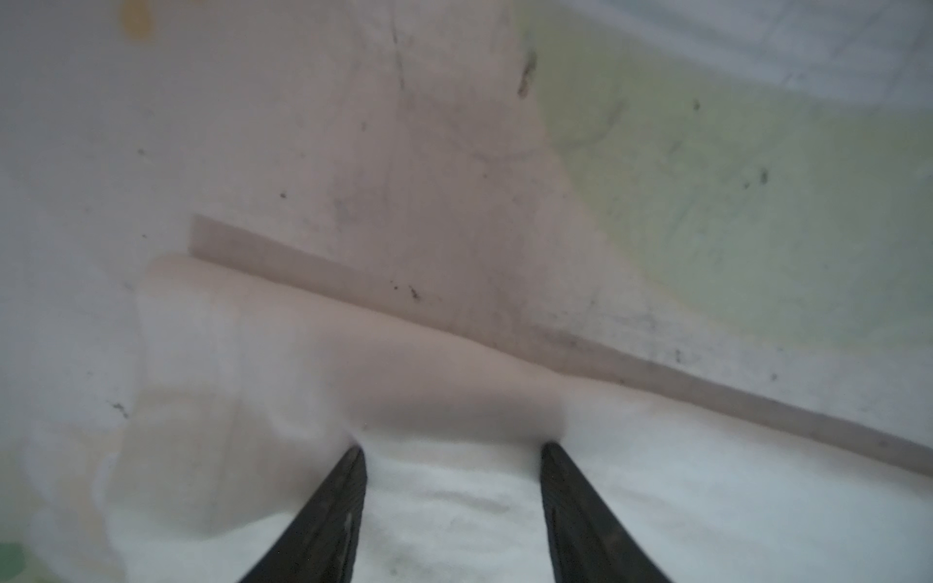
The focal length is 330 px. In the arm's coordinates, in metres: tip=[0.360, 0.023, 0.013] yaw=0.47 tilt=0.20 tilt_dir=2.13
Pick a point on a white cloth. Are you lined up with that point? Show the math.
White cloth: pixel (455, 504)
Going straight down, the gripper lands at: (452, 468)
Error right in the picture ≈ 0.001 m
Error up in the picture ≈ -0.016 m
Picture right, in the arm's axes = (cos(yaw), sin(yaw)) = (cos(0.47), sin(0.47)) = (0.892, 0.453)
Picture up, in the arm's axes = (-sin(yaw), cos(yaw)) = (-0.453, 0.892)
Move = error right * picture right + error up * picture up = 0.001 * (0.892, 0.453) + (-0.016) * (-0.453, 0.892) = (0.008, -0.014) m
Target = tip + move = (0.360, 0.023) + (0.008, -0.014) = (0.368, 0.009) m
Distance to move = sqrt(0.008^2 + (-0.014)^2) = 0.016 m
Lined up (within 0.02 m)? 0.016 < 0.02, so yes
